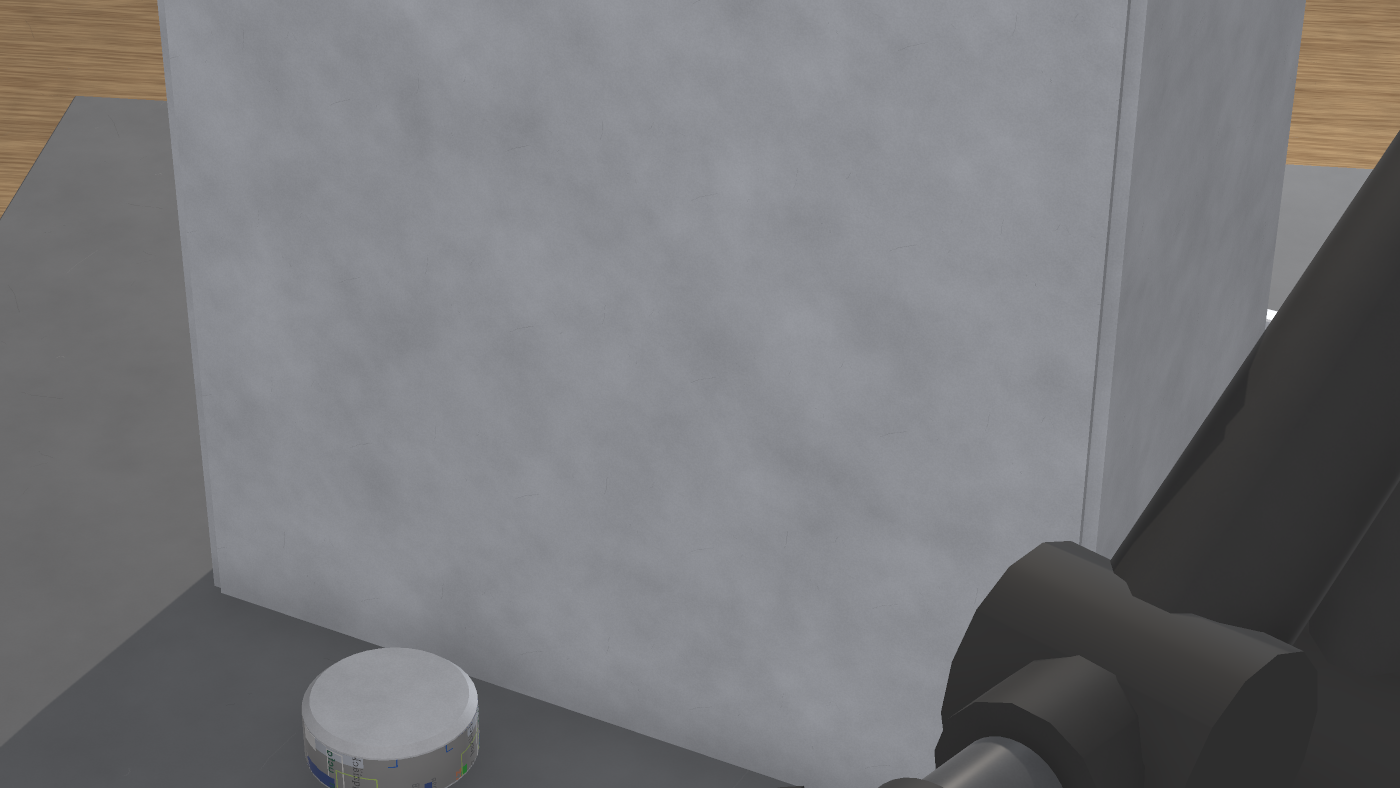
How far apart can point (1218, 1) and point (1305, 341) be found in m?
0.23

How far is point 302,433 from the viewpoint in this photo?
1521mm

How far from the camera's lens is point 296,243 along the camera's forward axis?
146.0cm

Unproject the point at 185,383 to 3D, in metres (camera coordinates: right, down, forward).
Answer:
(-0.299, -0.006, 1.780)

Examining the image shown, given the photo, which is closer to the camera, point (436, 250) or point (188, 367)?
point (436, 250)

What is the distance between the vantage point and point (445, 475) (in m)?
1.49

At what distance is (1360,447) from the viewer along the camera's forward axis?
3.556 ft

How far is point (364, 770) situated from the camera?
4.762ft

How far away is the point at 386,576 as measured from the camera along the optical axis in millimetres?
1543

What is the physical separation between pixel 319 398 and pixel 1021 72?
1.442 ft

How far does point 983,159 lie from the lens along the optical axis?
1.25 m

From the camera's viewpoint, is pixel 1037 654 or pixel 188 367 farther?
pixel 188 367

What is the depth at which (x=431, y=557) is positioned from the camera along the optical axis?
4.991 ft

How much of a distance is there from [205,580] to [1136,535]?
67.1cm

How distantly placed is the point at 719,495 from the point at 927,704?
13.6 centimetres

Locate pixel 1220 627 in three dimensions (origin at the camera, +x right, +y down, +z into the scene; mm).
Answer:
(179, 81, 1057)

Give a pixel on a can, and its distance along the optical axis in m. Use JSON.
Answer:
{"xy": [391, 721], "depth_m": 1.464}

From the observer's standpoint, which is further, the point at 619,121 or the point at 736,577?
the point at 736,577
